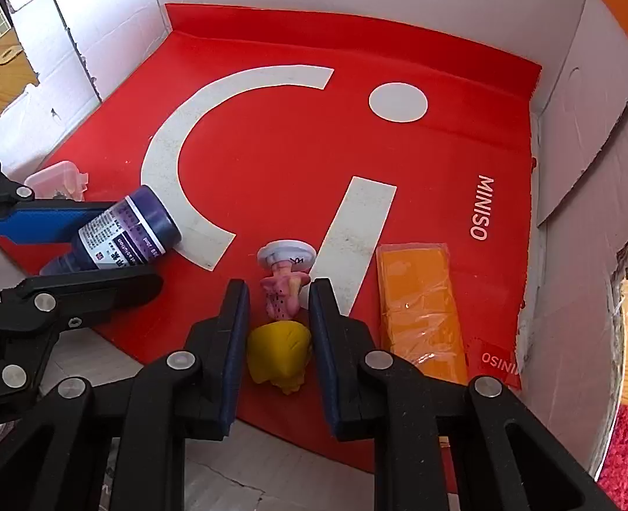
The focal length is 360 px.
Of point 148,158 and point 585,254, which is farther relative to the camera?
point 148,158

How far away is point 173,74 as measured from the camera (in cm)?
19.8

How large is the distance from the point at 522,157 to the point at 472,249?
0.06 m

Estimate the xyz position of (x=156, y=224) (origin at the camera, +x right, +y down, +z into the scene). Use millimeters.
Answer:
(-57, -10, 122)

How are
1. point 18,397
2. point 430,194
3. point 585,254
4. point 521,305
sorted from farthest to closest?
point 430,194
point 521,305
point 585,254
point 18,397

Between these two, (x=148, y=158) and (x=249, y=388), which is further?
(x=148, y=158)

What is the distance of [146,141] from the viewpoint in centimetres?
17.1

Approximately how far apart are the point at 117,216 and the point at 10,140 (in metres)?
0.11

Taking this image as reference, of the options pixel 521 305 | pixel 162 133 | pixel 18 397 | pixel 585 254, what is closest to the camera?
pixel 18 397

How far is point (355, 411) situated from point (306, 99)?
0.16 metres

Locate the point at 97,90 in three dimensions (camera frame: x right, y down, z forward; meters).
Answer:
(-0.139, -0.103, 0.185)

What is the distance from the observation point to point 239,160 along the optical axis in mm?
164

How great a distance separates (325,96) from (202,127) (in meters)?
0.07

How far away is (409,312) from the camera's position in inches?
4.57

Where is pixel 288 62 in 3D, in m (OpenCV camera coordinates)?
(-0.014, -0.116, 0.195)

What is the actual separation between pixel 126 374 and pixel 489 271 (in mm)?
145

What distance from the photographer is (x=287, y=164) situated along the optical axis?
6.34 inches

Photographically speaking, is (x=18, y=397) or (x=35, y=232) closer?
(x=18, y=397)

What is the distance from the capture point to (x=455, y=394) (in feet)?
0.25

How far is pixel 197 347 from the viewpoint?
0.09 meters

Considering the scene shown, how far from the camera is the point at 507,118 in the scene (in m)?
0.17

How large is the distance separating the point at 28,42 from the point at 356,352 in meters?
0.21

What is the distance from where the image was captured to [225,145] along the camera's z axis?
0.17 m
